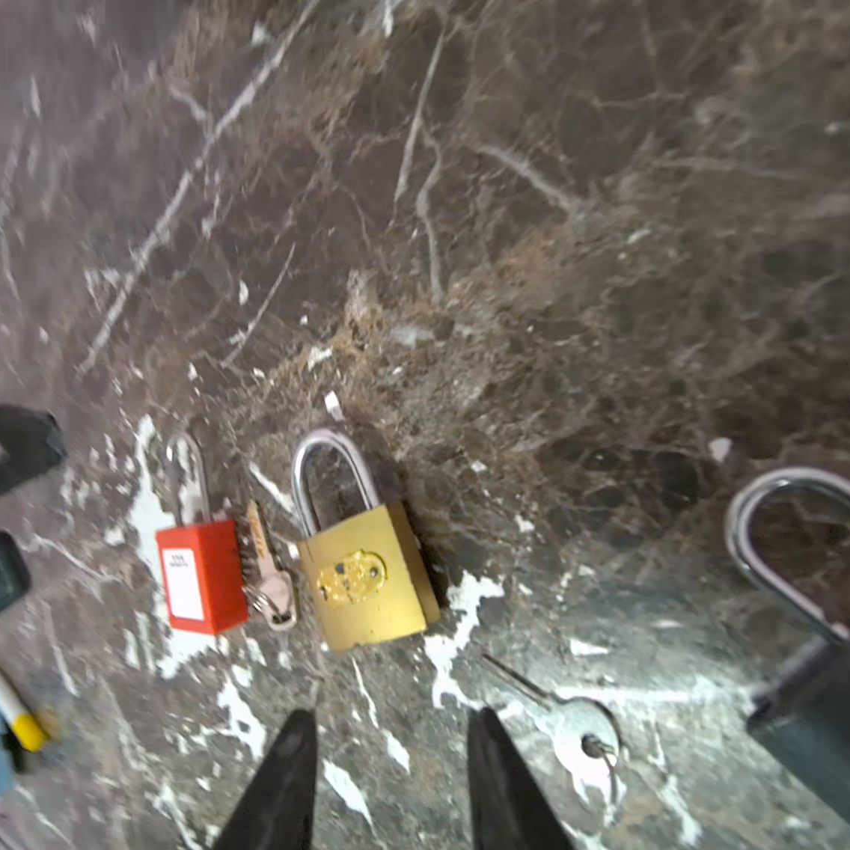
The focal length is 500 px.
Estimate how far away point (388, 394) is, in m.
0.172
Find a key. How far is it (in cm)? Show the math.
Location: (275, 603)
Endpoints: (247, 516), (285, 629)
Size in the image = sqrt((285 - 247)**2 + (629 - 516)**2) = 119 px
Physical size ~ 4.9 cm
Distance = focal length * physical size / size in the image = 500 * 4.9 / 119 = 20.6 cm
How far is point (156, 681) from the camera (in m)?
0.302
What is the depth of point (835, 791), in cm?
9.9
